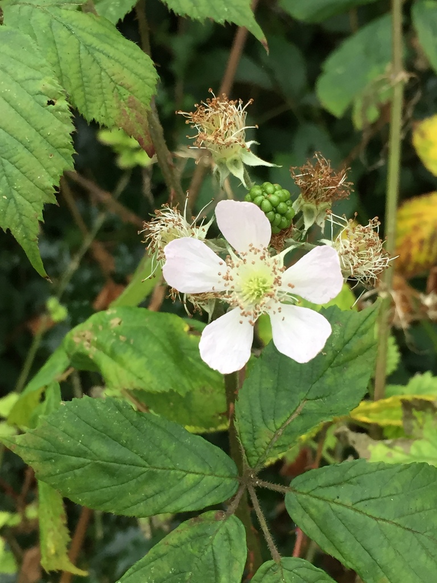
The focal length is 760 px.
- Judging from the image, how far is the unripe green blackberry at column 272, row 204 from the serrated green leaf at column 125, row 460?
A: 5.1 centimetres B: 11.1 centimetres
- A
- Give me the range from the camera to the yellowing leaf at column 54, row 532.
A: 1.5 centimetres B: 3.3 centimetres C: 7.1 centimetres D: 15.3 centimetres
- D
- Length of the straight line joining the white flower at column 254, row 288 and the yellowing leaf at column 54, row 532?
A: 1.9 centimetres B: 6.5 centimetres C: 12.2 centimetres D: 3.5 centimetres
- B
- How far is the serrated green leaf at column 125, row 460 from where the picture was taken?
A: 18.8 centimetres B: 13.2 centimetres C: 26.7 centimetres D: 9.3 centimetres
- B
- The unripe green blackberry at column 272, row 204 further away than the hairy stem at column 240, row 466?
A: Yes B: No
- B
- Give an estimate of the distance between the hairy stem at column 240, row 466 and pixel column 143, row 325.
A: 1.0 centimetres B: 3.5 centimetres C: 1.9 centimetres D: 6.6 centimetres
- B
